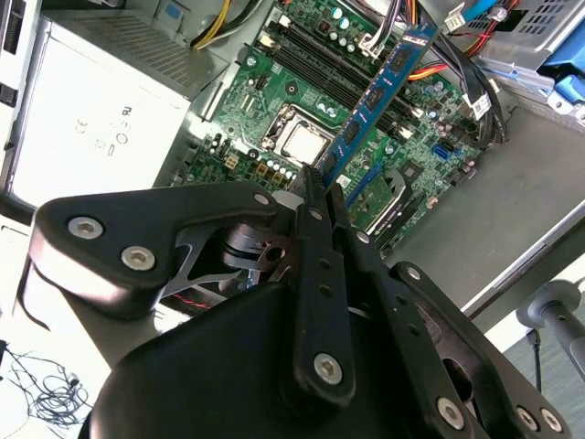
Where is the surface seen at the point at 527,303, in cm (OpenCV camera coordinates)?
(32.1, 11.8, 48.7)

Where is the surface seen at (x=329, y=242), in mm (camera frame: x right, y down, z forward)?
(12, 8, 115)

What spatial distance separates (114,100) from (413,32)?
157 millimetres

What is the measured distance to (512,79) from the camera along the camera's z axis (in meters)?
0.241

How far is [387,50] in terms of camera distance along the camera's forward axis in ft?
0.990

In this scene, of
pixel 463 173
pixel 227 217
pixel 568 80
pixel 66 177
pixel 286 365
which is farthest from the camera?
pixel 463 173

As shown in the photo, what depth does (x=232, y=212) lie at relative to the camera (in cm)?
10.4

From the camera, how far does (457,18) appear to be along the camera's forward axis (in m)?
0.271

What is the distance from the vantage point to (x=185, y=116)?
0.205m

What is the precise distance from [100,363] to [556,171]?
1.071 feet

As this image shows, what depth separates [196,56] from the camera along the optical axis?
289 millimetres

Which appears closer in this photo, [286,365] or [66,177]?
[286,365]

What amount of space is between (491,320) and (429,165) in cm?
16.5

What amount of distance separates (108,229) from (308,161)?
29.4 centimetres

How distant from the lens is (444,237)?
355 mm

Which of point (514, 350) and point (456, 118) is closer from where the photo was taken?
point (456, 118)

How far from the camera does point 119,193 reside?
8.9cm

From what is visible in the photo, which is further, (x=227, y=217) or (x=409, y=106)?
(x=409, y=106)

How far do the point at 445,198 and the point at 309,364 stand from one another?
13.98 inches

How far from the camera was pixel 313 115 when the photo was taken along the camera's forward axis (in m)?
0.341

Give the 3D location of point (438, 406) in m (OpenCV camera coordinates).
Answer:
(0.028, 0.036, 0.068)

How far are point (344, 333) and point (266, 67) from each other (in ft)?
0.963

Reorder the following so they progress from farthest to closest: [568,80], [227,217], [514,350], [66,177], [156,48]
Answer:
[514,350] → [156,48] → [66,177] → [568,80] → [227,217]
